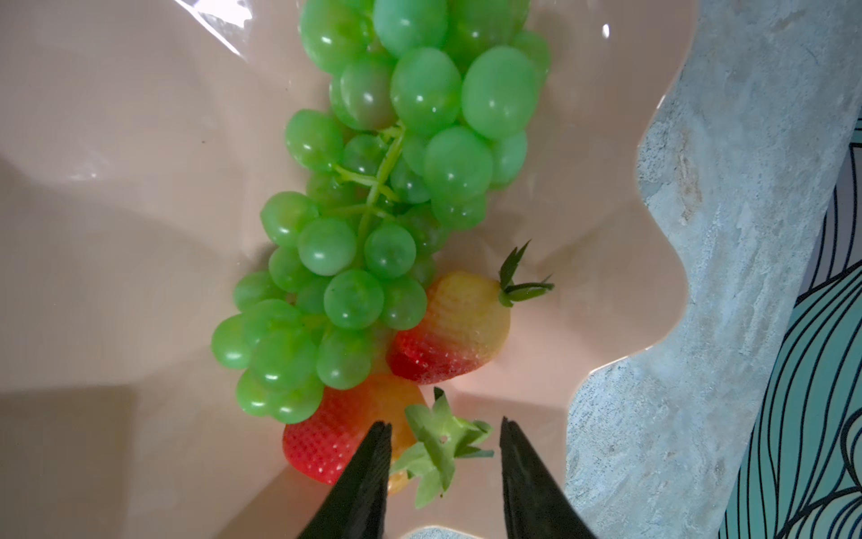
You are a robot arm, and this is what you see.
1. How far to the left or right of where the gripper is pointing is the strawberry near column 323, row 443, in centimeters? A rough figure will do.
Left: 4 cm
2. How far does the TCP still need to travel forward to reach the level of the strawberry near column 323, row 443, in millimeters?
Around 7 mm
